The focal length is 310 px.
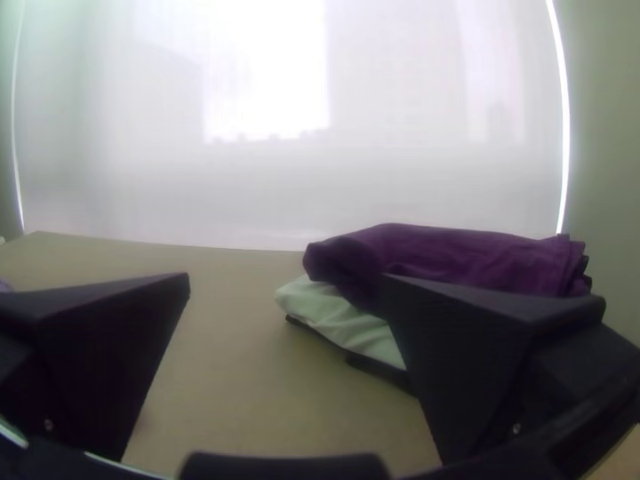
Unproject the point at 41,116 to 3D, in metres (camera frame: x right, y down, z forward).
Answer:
(-0.970, -0.406, 0.663)

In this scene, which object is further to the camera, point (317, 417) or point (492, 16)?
point (492, 16)

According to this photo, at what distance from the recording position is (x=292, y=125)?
626mm

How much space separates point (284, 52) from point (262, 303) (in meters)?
0.52

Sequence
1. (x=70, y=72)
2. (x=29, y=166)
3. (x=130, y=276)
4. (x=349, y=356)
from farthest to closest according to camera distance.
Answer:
(x=29, y=166) > (x=70, y=72) > (x=130, y=276) > (x=349, y=356)

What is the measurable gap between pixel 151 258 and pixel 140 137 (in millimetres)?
362

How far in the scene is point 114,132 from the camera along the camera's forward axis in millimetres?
659

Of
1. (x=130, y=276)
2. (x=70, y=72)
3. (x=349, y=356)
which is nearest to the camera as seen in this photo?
(x=349, y=356)

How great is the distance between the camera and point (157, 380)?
0.24 meters

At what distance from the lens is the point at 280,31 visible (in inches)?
21.95

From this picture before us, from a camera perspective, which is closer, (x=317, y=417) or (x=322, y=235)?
(x=317, y=417)

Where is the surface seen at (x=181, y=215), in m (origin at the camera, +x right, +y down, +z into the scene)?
(-0.347, -0.057, 0.714)

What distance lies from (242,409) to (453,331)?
21.8 cm

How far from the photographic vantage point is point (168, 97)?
24.46 inches

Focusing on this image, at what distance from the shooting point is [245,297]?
40.7 centimetres

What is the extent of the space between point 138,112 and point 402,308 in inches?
31.96

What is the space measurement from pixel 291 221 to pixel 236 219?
0.13m

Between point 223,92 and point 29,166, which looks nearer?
point 223,92

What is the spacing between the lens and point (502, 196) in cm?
63.2

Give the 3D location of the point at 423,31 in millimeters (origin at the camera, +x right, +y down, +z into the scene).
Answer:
(246, -448, 533)

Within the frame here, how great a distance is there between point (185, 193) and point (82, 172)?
397 mm

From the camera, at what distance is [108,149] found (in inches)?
26.63

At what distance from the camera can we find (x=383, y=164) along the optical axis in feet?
2.09
